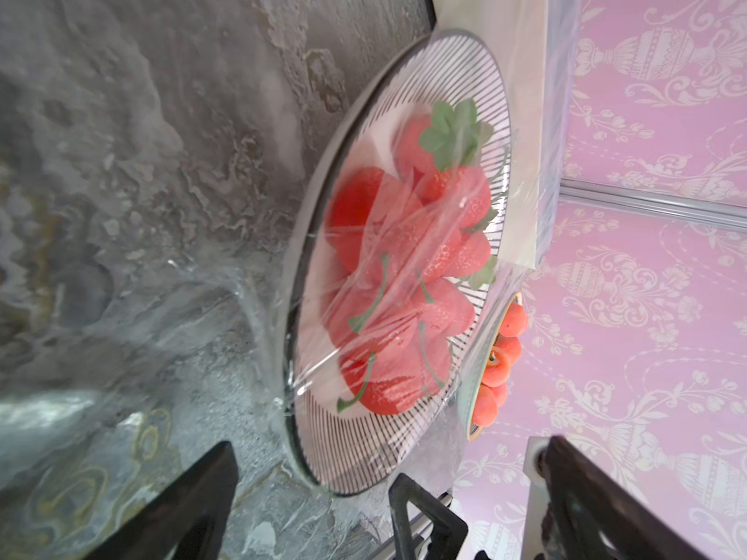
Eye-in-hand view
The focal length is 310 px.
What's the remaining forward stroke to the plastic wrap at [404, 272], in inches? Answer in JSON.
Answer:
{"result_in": 1.9}
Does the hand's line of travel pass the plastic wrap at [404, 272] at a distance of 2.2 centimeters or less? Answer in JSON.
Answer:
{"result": false}
